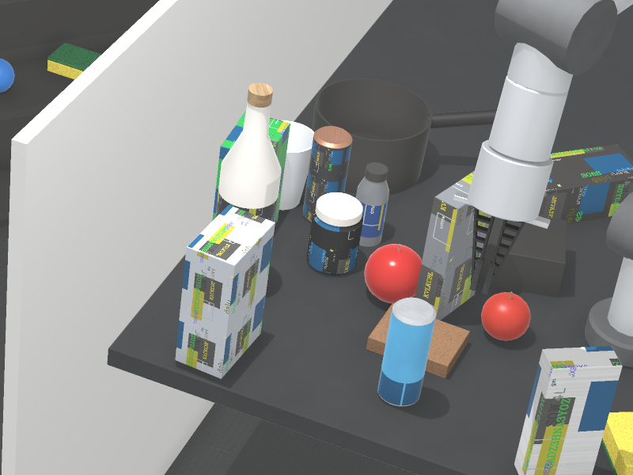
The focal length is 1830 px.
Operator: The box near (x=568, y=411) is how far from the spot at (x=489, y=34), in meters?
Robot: I'd say 1.10 meters.
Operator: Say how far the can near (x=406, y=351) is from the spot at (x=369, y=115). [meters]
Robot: Close to 0.62 meters.
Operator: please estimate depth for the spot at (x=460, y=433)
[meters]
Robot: Roughly 2.22 meters from the viewpoint.
